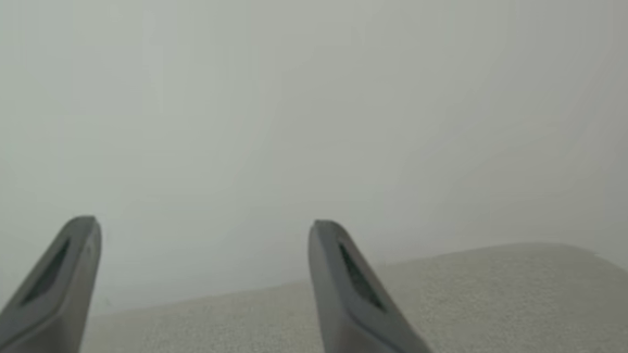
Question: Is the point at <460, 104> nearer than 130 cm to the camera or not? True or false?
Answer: true

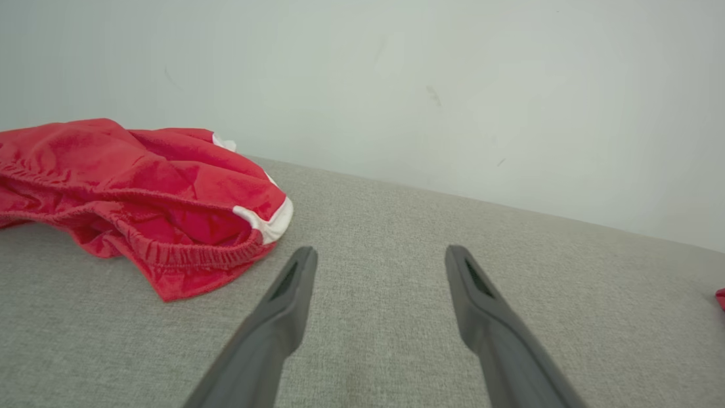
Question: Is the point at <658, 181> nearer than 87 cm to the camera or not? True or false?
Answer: true

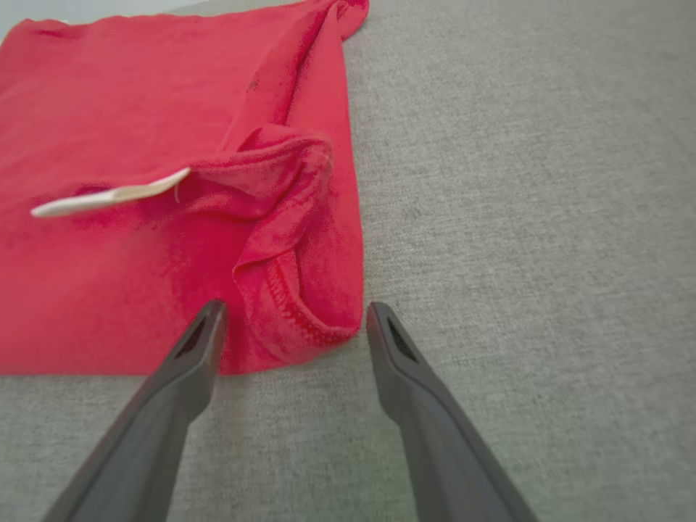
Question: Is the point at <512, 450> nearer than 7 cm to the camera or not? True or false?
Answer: false

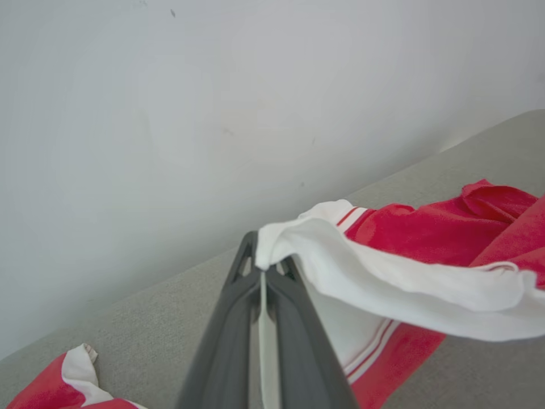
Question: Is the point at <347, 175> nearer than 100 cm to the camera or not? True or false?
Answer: true

